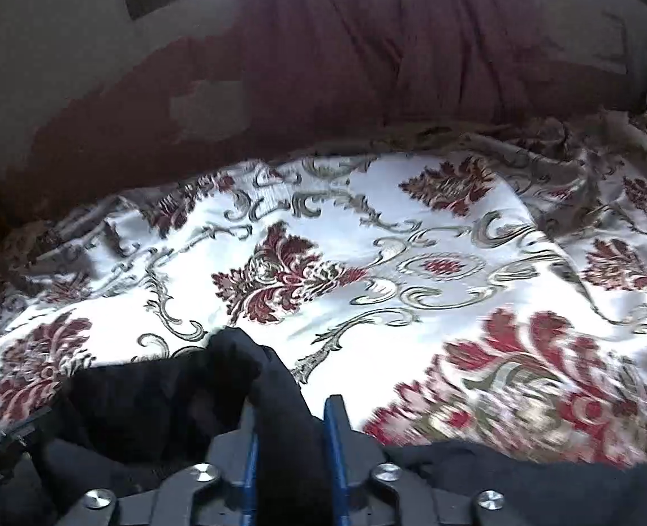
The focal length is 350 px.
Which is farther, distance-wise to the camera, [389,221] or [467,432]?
[389,221]

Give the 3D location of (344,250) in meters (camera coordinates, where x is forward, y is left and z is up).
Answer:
(0.386, -0.023, 0.014)

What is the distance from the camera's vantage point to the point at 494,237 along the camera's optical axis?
0.335 metres

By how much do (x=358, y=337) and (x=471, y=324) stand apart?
0.084 metres

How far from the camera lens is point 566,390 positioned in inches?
5.84

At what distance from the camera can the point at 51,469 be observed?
0.269 ft

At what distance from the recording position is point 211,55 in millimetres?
689

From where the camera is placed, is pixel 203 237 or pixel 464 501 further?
pixel 203 237

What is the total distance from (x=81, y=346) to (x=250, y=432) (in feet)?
0.927

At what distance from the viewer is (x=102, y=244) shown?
0.561 metres

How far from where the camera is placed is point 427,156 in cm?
53.6

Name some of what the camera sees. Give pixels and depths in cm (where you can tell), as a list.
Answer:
- bedspread (428, 276): 30.9 cm
- jacket (570, 508)
- dark red curtain (372, 38): 60.7 cm
- collar (264, 383)

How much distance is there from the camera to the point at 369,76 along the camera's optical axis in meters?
0.657

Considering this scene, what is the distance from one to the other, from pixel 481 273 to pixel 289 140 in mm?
609

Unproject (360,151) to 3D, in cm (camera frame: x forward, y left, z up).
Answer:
(58.8, -6.7, 19.7)

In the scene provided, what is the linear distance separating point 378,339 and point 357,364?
0.084ft

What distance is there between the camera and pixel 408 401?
0.179 metres

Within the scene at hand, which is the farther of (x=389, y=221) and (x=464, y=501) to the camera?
(x=389, y=221)
